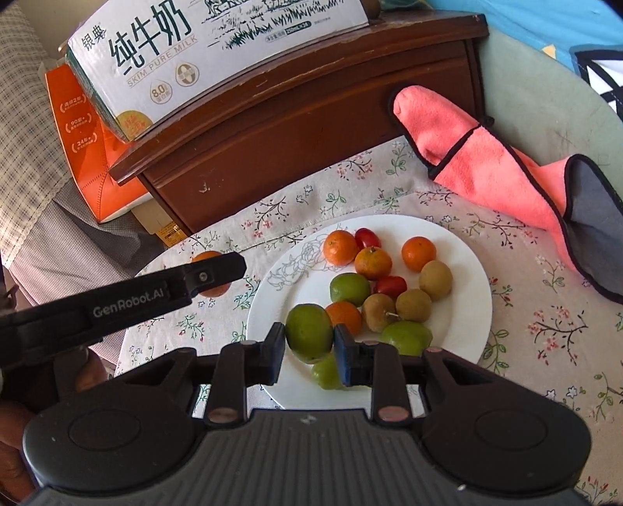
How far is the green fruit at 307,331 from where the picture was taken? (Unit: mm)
135 millimeters.
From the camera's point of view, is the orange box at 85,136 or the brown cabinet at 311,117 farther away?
The orange box.
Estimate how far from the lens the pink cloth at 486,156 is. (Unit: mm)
246 millimeters.
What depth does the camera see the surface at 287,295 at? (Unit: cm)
26.6 centimeters.
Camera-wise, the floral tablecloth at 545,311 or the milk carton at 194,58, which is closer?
The floral tablecloth.
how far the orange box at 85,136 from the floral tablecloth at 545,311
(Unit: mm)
675 millimeters.
